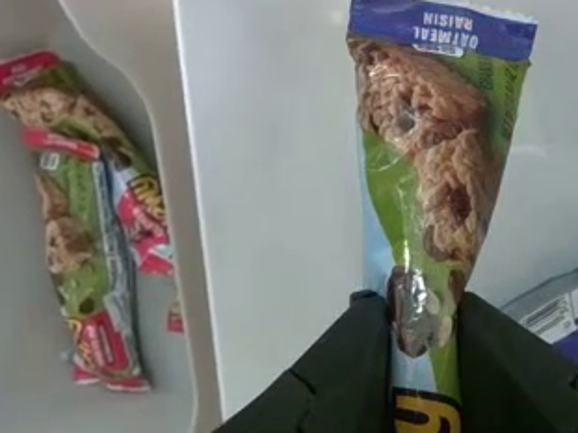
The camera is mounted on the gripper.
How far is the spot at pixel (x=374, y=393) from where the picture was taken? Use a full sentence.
From the viewpoint of this photo, the spot at pixel (x=374, y=393) is 7.7 cm away.
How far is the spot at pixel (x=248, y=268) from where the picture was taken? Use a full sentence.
From the viewpoint of this photo, the spot at pixel (x=248, y=268) is 16.5 cm away.
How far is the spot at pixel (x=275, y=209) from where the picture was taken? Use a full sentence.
From the viewpoint of this photo, the spot at pixel (x=275, y=209) is 17.2 cm away.
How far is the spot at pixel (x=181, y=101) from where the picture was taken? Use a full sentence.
From the viewpoint of this photo, the spot at pixel (x=181, y=101) is 19.4 cm away.
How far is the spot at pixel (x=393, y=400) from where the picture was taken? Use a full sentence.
From the viewpoint of this photo, the spot at pixel (x=393, y=400) is 8.6 cm away.
